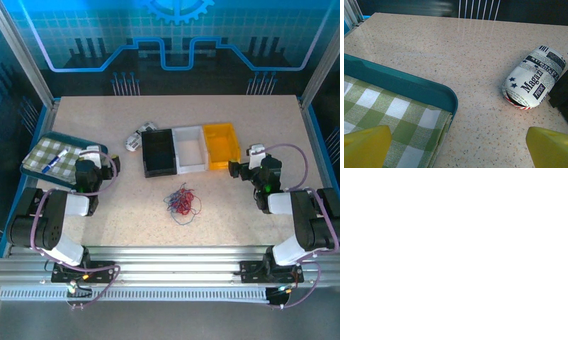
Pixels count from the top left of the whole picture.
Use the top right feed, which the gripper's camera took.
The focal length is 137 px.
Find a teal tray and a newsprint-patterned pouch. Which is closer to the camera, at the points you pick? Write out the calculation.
Teal tray: at (404, 84), depth: about 21.7 cm
Newsprint-patterned pouch: at (533, 82), depth: about 19.0 cm
Comparison: 19.0 < 21.7
Closer to the camera: newsprint-patterned pouch
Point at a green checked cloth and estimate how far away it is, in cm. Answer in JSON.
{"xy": [386, 115], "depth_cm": 17.4}
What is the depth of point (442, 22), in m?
0.389
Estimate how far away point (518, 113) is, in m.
0.198
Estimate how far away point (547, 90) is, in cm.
19.2
